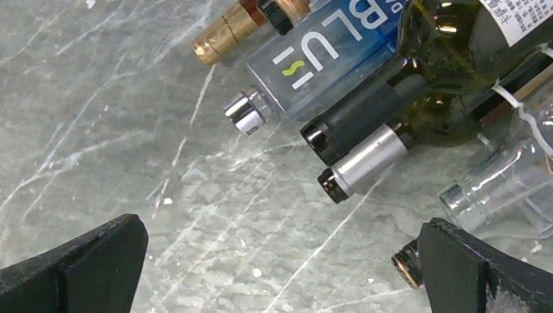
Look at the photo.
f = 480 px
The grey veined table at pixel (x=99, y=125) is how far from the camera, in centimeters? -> About 50.2 centimeters
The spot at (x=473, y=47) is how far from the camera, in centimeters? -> About 25.5 centimeters
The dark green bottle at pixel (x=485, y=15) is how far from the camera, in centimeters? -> About 24.5 centimeters
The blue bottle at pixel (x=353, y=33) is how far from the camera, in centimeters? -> About 37.2 centimeters
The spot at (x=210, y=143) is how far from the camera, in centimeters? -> About 46.0 centimeters
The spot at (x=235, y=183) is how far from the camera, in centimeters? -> About 44.2 centimeters
